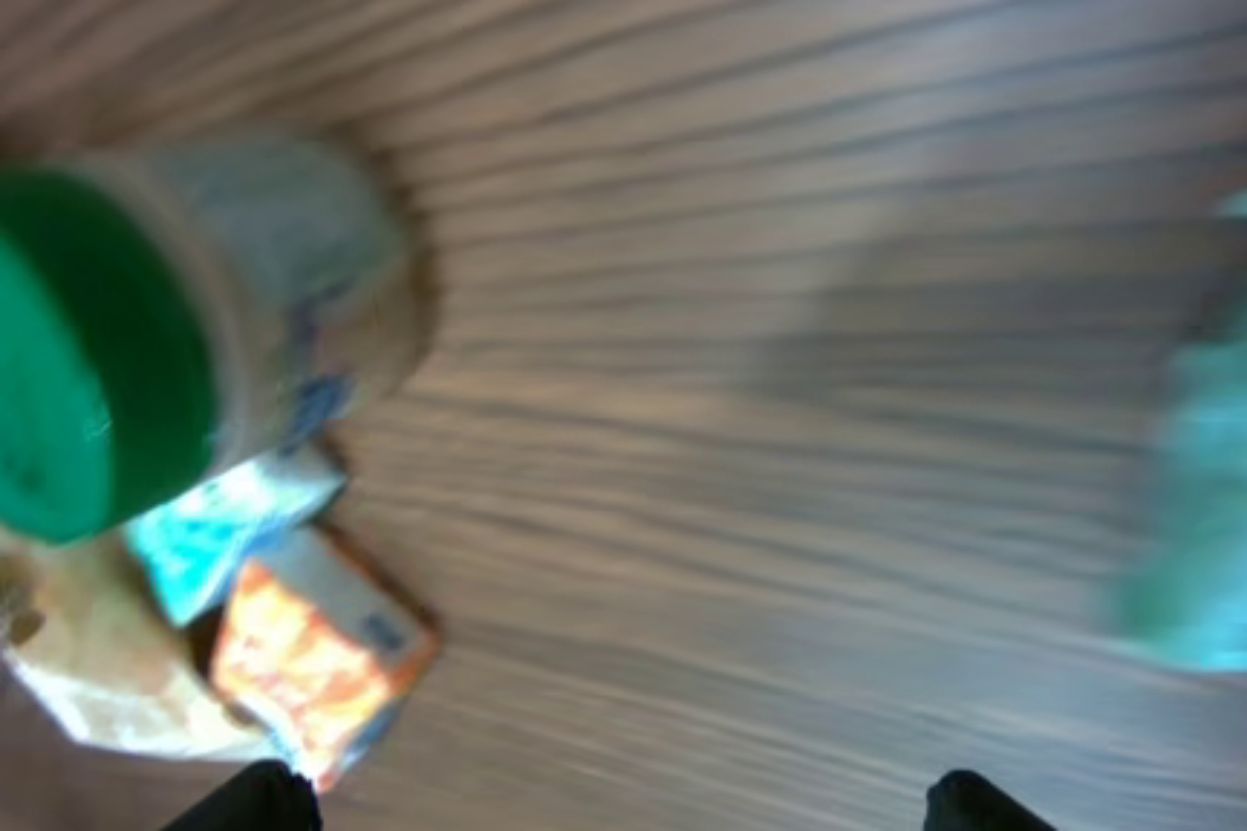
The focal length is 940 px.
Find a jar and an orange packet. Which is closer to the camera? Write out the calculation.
Jar: pixel (137, 307), depth ≈ 15.3 cm
Orange packet: pixel (330, 644), depth ≈ 24.6 cm
Compare the depths: 15.3 < 24.6
Closer to the camera: jar
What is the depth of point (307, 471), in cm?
24.4
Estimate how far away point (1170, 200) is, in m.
0.140
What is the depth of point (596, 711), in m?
0.249
